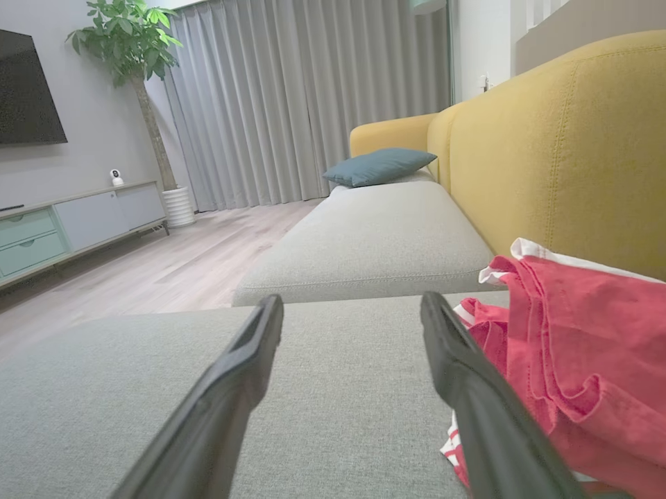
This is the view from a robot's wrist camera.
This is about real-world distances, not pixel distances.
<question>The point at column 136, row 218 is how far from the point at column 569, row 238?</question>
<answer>Around 3.04 meters</answer>
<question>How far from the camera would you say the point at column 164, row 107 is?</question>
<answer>Around 3.88 meters</answer>
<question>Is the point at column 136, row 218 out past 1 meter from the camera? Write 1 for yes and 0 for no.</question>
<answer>1</answer>
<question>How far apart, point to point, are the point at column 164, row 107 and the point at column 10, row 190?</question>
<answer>Around 2.03 meters</answer>
